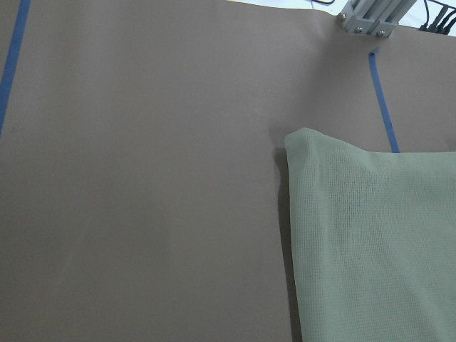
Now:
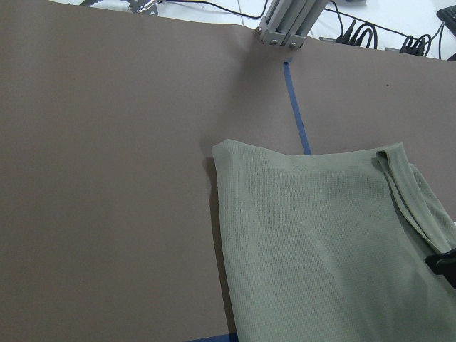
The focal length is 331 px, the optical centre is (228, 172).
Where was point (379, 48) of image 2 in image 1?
out of view
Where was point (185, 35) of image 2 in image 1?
[261, 22]
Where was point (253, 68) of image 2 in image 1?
[335, 59]
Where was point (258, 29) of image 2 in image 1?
[342, 15]
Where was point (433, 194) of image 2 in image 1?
out of view
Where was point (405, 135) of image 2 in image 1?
out of view
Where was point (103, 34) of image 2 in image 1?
[174, 21]
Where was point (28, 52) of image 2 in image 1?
[97, 40]
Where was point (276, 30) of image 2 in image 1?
[364, 16]
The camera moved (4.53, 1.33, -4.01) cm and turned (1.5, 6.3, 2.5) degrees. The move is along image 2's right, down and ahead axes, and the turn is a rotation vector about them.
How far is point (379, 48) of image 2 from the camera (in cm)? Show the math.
Match in image 1: out of view, so can't triangulate
Estimated depth ≈ 71.3 cm
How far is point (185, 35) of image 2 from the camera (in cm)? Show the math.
Match in image 1: (261, 22)
Lens distortion: small
Without the rotation = (261, 22) rotated by (-1.5, -6.3, -2.5) degrees = (218, 32)
Shift in x = 218 − 185 = 33 px
Pixels from centre = 218 − 228 = -10 px
Depth = (focal length × move right − pixels from centre × move ahead) ÷ shift = (331 × 4.53 − (-10) × (-4.01)) ÷ 33 = (1499.43 − 40.1) ÷ 33 = 1459.33 ÷ 33 = 44.2 cm
